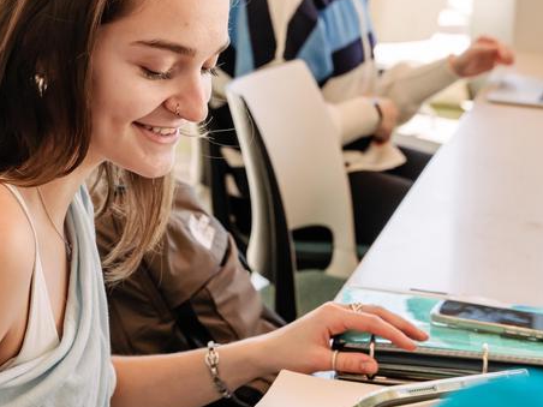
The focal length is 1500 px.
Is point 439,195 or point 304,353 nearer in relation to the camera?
point 304,353

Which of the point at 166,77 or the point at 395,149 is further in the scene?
the point at 395,149

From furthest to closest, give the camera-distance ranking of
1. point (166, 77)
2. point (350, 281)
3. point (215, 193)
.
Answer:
1. point (215, 193)
2. point (350, 281)
3. point (166, 77)

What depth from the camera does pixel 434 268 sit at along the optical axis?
236cm

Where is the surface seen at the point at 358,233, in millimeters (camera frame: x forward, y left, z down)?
(3611, -208, 72)

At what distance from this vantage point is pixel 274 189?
2.92 m

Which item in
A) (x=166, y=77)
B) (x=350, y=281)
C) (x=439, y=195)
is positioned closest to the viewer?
(x=166, y=77)

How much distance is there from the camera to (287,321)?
2.99 metres

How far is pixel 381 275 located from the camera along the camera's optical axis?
2.29 meters

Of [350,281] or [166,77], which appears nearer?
[166,77]

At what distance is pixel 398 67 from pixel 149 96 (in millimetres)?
2417

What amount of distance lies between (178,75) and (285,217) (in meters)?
1.39

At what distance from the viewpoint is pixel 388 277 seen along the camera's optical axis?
7.46 feet

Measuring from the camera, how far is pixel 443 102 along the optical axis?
7549 mm

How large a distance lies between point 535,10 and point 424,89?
3.07ft

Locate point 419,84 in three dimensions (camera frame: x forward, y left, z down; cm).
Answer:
(380, -37, -30)

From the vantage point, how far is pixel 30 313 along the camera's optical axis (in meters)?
1.45

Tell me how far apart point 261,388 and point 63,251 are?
416mm

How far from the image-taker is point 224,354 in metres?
1.79

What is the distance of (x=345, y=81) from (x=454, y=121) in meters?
3.43

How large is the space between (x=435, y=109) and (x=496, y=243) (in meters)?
4.95

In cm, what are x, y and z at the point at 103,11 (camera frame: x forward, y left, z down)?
(147, 17, -19)

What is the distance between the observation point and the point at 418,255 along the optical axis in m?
2.43
